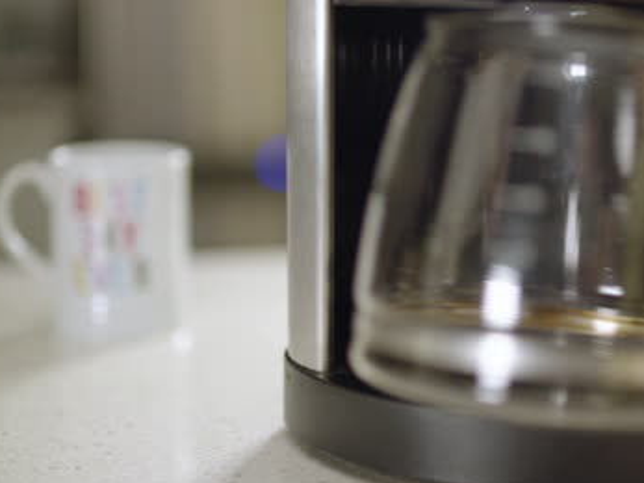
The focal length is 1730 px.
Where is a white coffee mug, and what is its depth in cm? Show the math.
Pixel: (108, 234)
Opposite edges: (80, 143), (138, 331)
Span in pixels = sqrt((138 - 80)^2 + (331 - 143)^2) = 197 px
Real span: about 9.7 cm
Distance from the camera = focal length * real span / span in pixels = 1730 * 9.7 / 197 = 85.2 cm
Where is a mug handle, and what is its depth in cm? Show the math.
Pixel: (8, 220)
Opposite edges: (21, 164), (30, 274)
Span in pixels = sqrt((30 - 21)^2 + (274 - 164)^2) = 110 px
Real span: about 5.7 cm
Distance from the camera = focal length * real span / span in pixels = 1730 * 5.7 / 110 = 89.6 cm
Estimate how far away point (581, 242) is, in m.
0.693
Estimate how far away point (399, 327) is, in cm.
59.8
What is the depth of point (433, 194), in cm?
61.9
